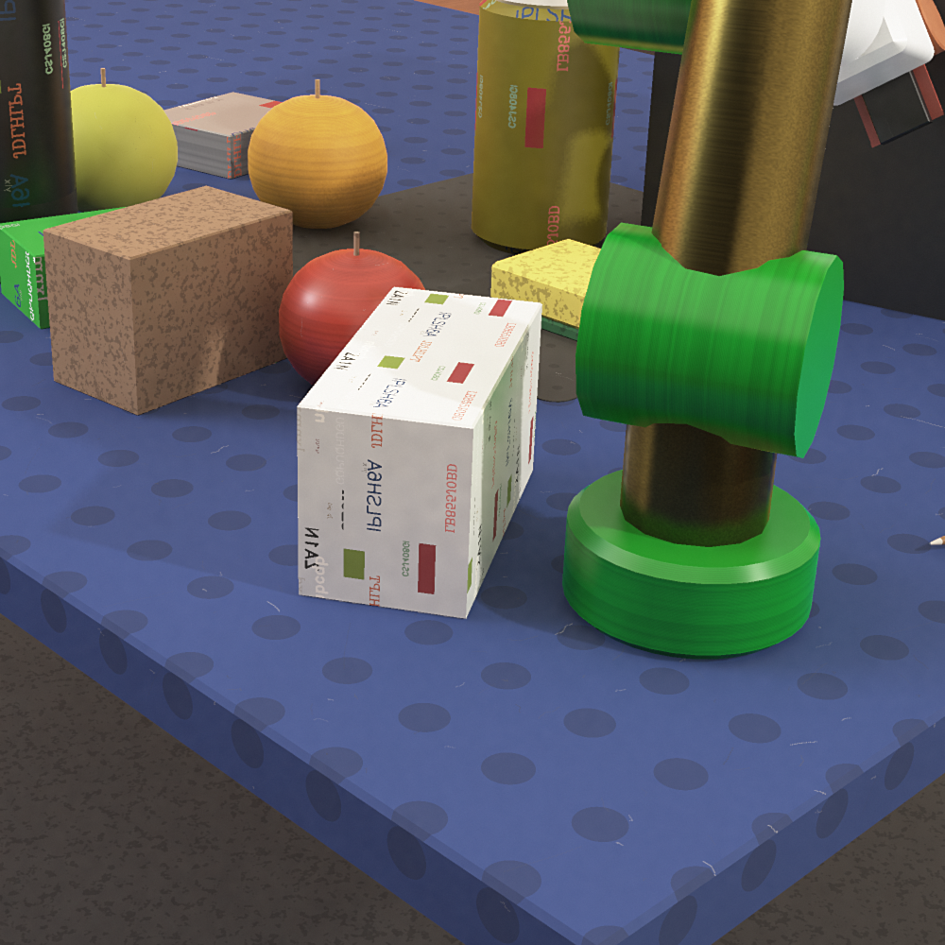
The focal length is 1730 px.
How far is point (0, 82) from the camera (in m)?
0.844
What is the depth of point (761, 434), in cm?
55.0
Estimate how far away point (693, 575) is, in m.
0.564
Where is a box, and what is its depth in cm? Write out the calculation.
Pixel: (167, 296)
Endpoints: (50, 333), (292, 268)
Apparent size = sqrt((292 - 50)^2 + (333 - 268)^2) = 251 px
Physical size ≈ 11.2 cm
Distance = focal length * physical size / apparent size = 1730 * 11.2 / 251 = 77.2 cm
